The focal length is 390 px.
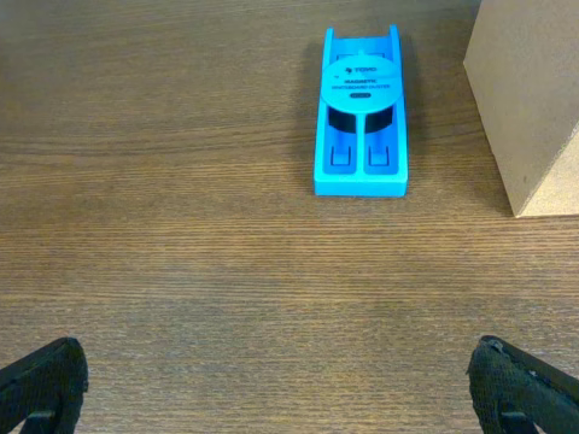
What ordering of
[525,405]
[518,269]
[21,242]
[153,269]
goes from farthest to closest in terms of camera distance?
[21,242] > [153,269] > [518,269] > [525,405]

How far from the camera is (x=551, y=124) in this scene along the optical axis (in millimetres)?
173

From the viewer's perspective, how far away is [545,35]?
171mm

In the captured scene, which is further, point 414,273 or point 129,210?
point 129,210

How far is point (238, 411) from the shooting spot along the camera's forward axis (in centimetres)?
18.3

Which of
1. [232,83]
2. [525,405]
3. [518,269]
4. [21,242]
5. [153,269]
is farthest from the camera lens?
[232,83]

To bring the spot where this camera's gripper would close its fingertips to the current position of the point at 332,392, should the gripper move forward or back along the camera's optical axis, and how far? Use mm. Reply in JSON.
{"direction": "forward", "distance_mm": 87}

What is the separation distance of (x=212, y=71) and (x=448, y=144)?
0.191 metres

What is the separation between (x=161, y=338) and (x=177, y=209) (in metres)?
0.082

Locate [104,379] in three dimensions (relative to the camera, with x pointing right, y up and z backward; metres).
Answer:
(-0.095, -0.084, -0.198)

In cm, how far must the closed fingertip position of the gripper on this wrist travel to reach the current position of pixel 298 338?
10.6

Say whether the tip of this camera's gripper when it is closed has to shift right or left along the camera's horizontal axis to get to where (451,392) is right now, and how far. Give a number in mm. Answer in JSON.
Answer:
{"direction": "right", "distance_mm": 76}

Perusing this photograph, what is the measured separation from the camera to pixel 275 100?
0.290 metres

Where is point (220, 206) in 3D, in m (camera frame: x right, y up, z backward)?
(-0.044, 0.006, -0.246)

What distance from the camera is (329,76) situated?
0.256 meters

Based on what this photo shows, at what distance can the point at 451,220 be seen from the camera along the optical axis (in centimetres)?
22.1

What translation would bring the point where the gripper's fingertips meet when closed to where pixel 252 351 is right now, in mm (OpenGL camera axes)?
(-16, -34, -102)

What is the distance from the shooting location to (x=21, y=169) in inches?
11.31

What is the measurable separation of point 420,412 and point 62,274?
0.212m

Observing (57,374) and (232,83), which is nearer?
(57,374)

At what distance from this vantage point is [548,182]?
18.8cm

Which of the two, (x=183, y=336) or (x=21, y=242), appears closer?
(x=183, y=336)

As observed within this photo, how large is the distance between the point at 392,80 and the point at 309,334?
0.534ft

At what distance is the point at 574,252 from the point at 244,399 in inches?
7.19

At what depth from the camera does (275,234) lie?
0.230m

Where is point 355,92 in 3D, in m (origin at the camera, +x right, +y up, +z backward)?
(0.041, 0.078, -0.245)
